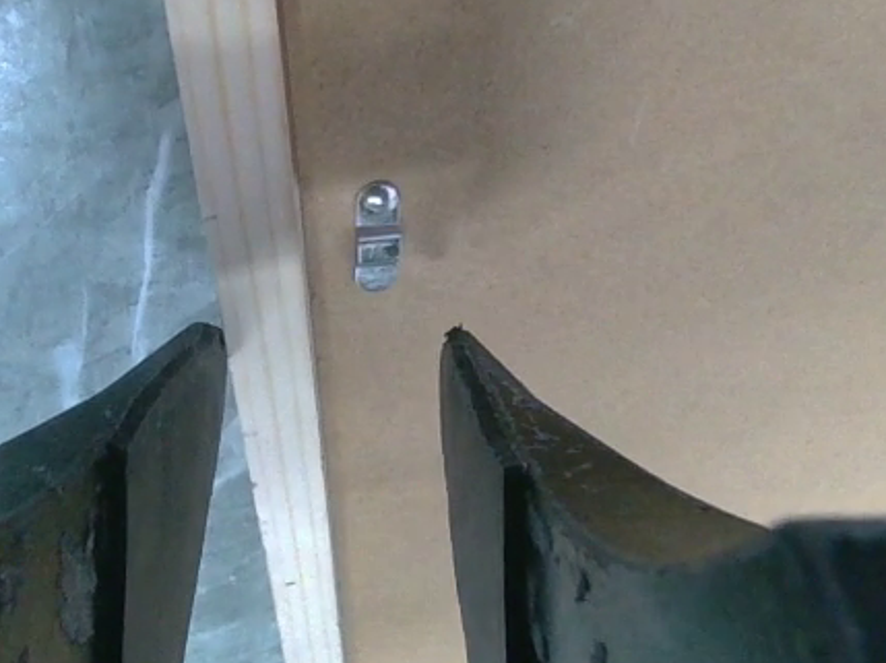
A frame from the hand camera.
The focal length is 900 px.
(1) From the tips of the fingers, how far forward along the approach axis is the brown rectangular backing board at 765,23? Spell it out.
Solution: four centimetres
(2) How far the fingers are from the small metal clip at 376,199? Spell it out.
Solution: three centimetres
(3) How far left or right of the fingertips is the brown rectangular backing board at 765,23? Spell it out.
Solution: right: seven centimetres
